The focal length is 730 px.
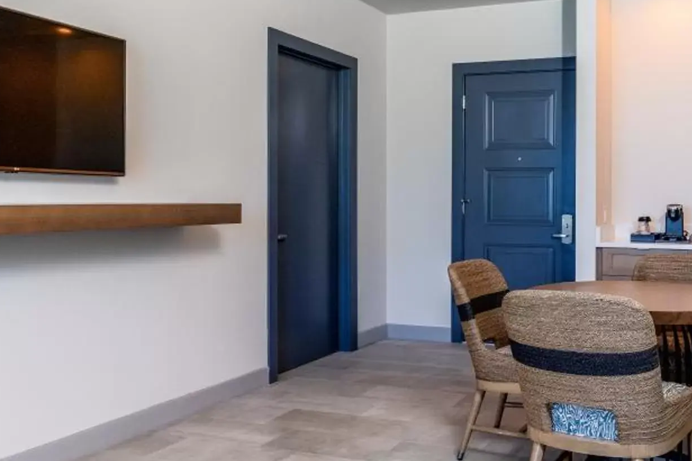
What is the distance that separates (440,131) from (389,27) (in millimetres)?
1055

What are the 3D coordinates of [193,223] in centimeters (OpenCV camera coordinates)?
(-74, -5, 392)

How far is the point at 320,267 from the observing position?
5.74 meters

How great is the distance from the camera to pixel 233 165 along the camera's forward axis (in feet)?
15.1

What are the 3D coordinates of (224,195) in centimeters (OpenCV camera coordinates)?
(-69, -22, 454)

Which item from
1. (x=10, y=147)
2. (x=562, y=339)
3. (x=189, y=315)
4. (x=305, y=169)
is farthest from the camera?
(x=305, y=169)

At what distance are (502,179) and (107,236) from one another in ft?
10.2

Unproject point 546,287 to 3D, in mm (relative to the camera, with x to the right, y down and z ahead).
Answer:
(847, 239, 2998)

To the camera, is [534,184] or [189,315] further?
[534,184]

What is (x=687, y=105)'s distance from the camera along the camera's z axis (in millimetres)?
4982

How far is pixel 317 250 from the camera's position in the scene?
18.7ft

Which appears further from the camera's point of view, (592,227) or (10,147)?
(592,227)

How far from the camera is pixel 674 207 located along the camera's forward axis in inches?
194

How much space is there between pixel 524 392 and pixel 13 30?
247 centimetres

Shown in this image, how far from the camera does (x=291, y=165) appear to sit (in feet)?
17.6

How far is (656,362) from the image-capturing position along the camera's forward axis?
7.41 feet

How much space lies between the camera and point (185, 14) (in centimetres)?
424

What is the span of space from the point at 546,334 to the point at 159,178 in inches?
96.6

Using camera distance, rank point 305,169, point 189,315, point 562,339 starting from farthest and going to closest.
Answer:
point 305,169, point 189,315, point 562,339

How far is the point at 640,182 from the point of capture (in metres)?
5.19

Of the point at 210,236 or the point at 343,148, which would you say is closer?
the point at 210,236

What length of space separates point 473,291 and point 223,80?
2.04 meters

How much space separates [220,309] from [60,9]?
1881mm
